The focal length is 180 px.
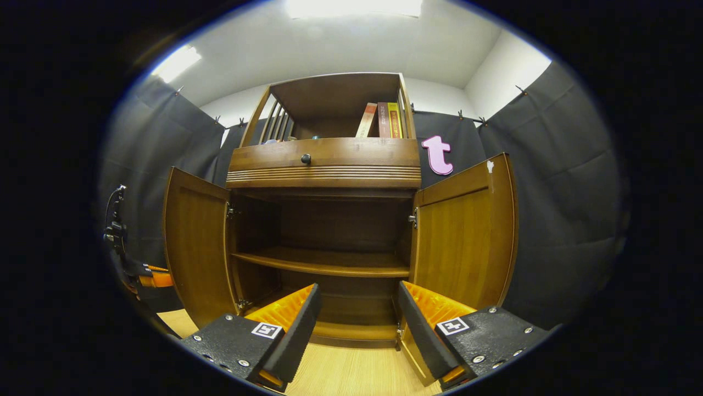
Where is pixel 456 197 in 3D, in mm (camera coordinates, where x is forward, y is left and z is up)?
(247, -165, 8)

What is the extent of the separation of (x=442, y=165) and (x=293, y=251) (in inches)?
40.21

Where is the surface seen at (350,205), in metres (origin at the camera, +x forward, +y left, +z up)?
(0.847, 0.013, -0.022)

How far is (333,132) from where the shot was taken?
3.062 feet

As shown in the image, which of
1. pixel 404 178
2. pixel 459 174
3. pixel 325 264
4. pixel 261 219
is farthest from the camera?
pixel 261 219

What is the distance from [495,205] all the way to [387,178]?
0.926 ft

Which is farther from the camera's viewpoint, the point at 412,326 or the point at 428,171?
the point at 428,171

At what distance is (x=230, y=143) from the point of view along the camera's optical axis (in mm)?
1005

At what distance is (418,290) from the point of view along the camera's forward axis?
12.1 centimetres

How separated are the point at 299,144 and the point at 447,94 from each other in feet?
8.477

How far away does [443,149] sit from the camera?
1.035 m

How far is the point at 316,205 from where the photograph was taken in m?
0.853

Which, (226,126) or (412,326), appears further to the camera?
(226,126)

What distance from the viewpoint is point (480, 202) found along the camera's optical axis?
0.184m

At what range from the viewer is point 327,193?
45.3 cm

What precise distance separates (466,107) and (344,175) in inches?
99.57

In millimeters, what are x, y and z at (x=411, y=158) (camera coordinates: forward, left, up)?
(423, -148, 128)

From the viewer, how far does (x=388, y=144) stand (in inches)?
17.18

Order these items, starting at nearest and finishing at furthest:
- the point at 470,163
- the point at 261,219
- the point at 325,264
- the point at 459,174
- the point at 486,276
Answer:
the point at 486,276 → the point at 459,174 → the point at 325,264 → the point at 261,219 → the point at 470,163

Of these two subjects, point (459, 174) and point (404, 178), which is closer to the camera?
point (459, 174)

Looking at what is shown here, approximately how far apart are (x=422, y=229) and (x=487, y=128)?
1.321 m

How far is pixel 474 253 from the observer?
0.185 metres

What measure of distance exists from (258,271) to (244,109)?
154.7 centimetres
